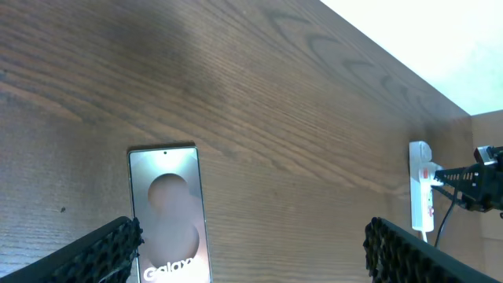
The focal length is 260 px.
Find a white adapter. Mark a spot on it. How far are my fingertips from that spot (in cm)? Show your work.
Where the fingertips would meet: pixel (251, 232), depth ≈ 9.5 cm
White adapter: pixel (423, 168), depth ≈ 57.8 cm
Ahead = object depth - fingertip depth = 57.8 - 9.5 = 48.3 cm
Right of the fingertips ≈ 38.8 cm
Down from the fingertips ≈ 2.8 cm
Straight-line distance = √(ahead² + right² + down²) = √(48.3² + 38.8² + 2.8²) = 62.0 cm
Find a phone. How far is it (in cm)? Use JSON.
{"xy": [165, 176], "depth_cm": 28.6}
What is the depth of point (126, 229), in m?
0.094
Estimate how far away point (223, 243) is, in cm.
32.1
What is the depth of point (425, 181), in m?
0.564
